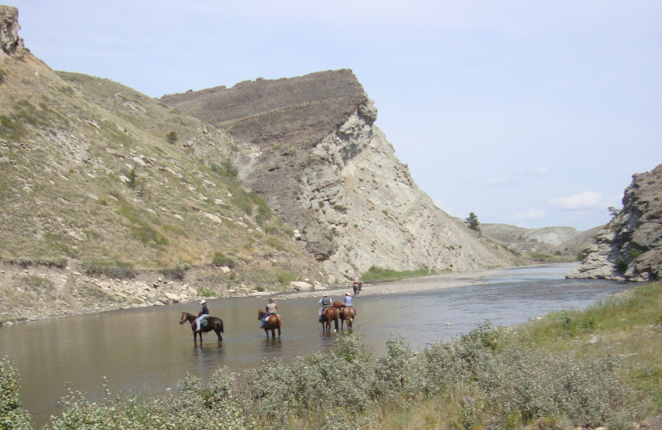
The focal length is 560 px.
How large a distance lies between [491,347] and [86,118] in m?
53.2

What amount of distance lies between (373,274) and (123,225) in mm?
30387

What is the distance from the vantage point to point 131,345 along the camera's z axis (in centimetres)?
2208

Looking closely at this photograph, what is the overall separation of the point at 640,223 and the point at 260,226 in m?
37.4

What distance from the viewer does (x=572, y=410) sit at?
909 cm

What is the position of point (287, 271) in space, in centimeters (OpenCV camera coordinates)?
(-435, 567, 5622)

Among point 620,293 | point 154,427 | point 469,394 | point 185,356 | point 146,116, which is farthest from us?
point 146,116

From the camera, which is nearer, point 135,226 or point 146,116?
point 135,226

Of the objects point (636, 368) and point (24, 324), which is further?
point (24, 324)

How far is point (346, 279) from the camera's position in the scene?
2458 inches

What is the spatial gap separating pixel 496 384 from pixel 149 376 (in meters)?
10.2

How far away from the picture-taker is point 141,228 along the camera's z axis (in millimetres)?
47500

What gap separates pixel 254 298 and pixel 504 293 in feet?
62.9

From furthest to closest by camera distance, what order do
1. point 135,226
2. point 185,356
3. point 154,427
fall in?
point 135,226 > point 185,356 > point 154,427

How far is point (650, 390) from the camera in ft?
31.6

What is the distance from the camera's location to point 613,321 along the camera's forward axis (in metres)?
17.8

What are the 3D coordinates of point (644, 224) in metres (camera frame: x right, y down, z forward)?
(23.87, 0.73, 42.81)

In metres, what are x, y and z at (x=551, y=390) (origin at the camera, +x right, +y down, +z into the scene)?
(3.73, 2.97, 9.49)

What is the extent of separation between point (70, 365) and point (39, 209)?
2626 cm

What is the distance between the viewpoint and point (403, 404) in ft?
34.4

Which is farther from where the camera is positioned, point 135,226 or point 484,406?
point 135,226

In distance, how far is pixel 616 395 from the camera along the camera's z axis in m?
9.41

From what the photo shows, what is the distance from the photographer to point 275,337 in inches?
915
